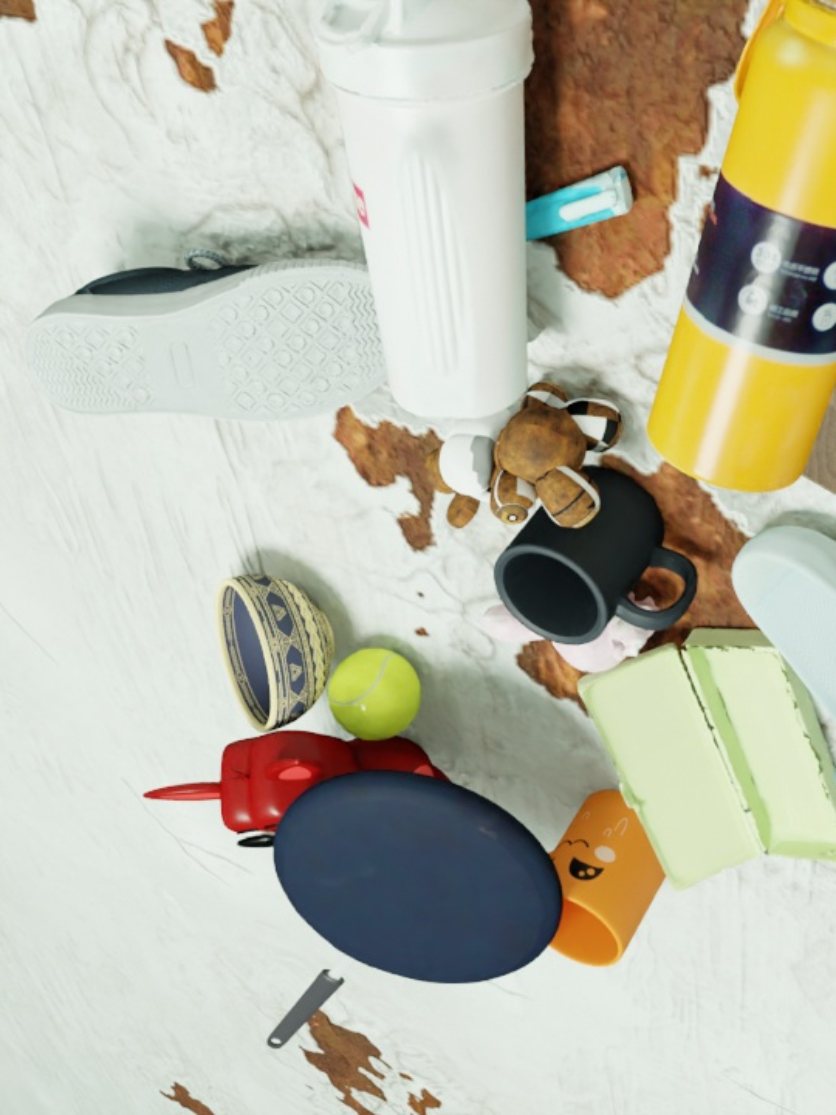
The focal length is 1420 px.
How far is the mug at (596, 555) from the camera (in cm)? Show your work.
Opposite edges: (520, 623), (655, 498)
Real size across the line of sight ≈ 10.4 cm
Size in pixels = √((655 - 520)² + (623 - 498)²) = 184 px
Distance = focal length · real size / size in pixels = 1420 · 10.4 / 184 = 80.3 cm
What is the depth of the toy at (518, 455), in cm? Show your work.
Opposite edges: (442, 441), (617, 441)
Real size across the line of sight ≈ 9.6 cm
Size in pixels = 617 - 442 = 175 px
Distance = focal length · real size / size in pixels = 1420 · 9.6 / 175 = 77.9 cm
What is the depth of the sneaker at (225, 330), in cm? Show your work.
Opposite edges: (28, 355), (379, 335)
Real size across the line of sight ≈ 20.4 cm
Size in pixels = √((379 - 28)² + (355 - 335)²) = 352 px
Distance = focal length · real size / size in pixels = 1420 · 20.4 / 352 = 82.3 cm
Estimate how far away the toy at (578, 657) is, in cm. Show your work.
Opposite edges: (492, 638), (654, 633)
Real size across the line of sight ≈ 9.8 cm
Size in pixels = √((654 - 492)² + (638 - 633)²) = 162 px
Distance = focal length · real size / size in pixels = 1420 · 9.8 / 162 = 85.9 cm
